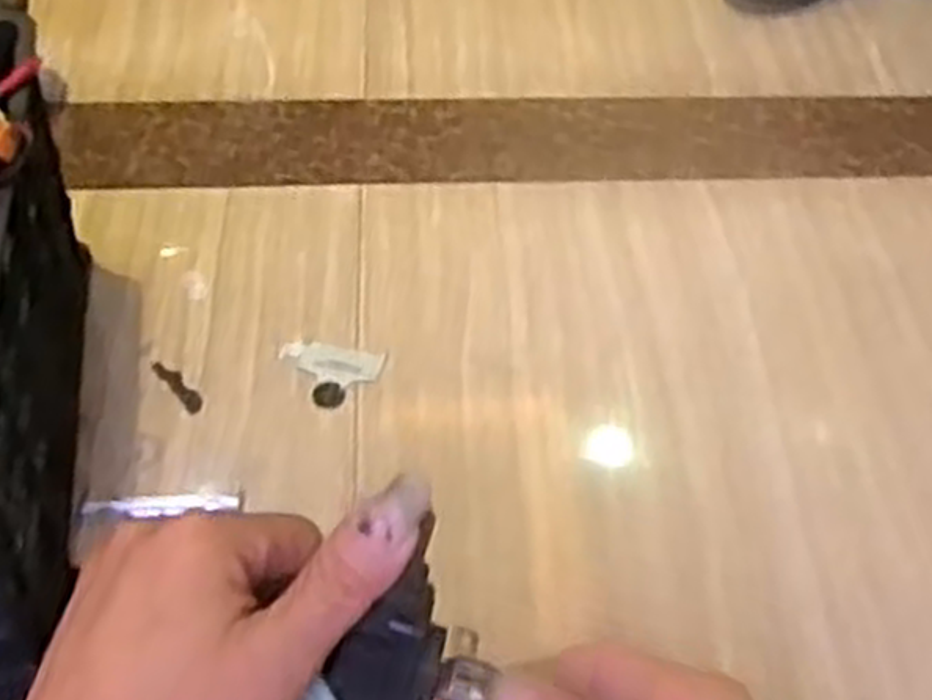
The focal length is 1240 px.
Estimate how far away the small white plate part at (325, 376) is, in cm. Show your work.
Edge pixels: (279, 357), (380, 377)
Actual size ≈ 9.6 cm
Size in pixels = √((380 − 279)² + (377 − 357)²) = 103 px
Depth = focal length × actual size / size in pixels = 1240 × 9.6 / 103 = 115.6 cm
